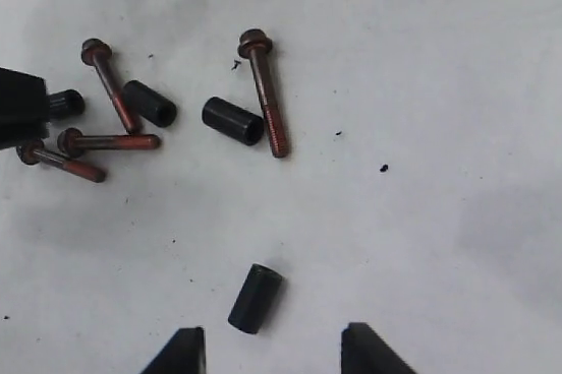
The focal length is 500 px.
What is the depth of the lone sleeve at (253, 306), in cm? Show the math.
Actual span: about 3.6 cm
Endpoints: (242, 331), (271, 269)
Apparent span = sqrt((271 - 242)^2 + (331 - 269)^2) = 68 px
Depth = focal length * actual span / apparent span = 500 * 3.6 / 68 = 26.5 cm
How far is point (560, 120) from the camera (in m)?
0.226
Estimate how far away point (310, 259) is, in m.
0.268
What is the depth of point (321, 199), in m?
0.270
